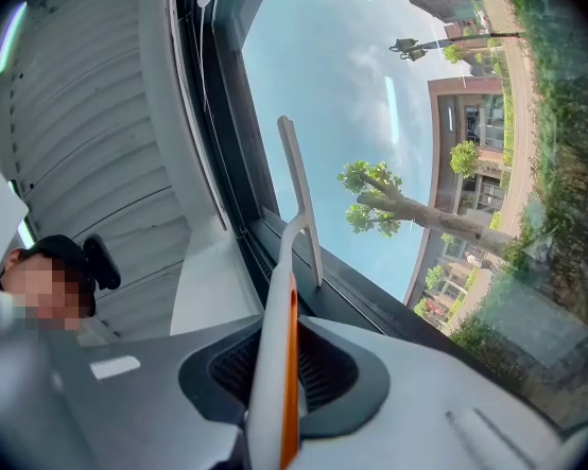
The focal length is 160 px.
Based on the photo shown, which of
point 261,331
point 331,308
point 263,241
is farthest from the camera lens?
point 263,241

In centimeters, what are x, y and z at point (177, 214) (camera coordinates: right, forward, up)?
(-109.2, 130.6, 19.3)

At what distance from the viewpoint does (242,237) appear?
54.0cm

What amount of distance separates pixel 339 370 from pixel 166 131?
1490mm

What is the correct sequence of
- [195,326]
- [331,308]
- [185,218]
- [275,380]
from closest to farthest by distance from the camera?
[275,380]
[331,308]
[195,326]
[185,218]

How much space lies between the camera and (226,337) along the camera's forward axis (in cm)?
6.7

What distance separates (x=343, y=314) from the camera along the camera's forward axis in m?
0.202

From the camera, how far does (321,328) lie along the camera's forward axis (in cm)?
8.2

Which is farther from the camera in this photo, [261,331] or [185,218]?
[185,218]

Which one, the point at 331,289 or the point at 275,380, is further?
the point at 331,289

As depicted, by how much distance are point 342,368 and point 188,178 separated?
4.529 feet

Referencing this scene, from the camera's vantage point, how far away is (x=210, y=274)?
0.478 metres

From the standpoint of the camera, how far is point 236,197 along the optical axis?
1.580ft

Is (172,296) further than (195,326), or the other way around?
(172,296)

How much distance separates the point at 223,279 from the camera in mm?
445

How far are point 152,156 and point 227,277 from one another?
142.0 cm

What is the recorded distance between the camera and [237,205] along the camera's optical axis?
1.602 feet

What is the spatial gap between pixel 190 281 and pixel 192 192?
925 mm

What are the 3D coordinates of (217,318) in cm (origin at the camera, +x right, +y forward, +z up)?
(-17.7, 32.2, -19.3)

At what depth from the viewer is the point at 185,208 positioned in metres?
1.180

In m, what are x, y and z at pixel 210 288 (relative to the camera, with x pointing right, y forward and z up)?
(-0.240, 0.419, -0.153)

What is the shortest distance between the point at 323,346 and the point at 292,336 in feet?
0.069

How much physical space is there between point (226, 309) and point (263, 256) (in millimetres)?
157
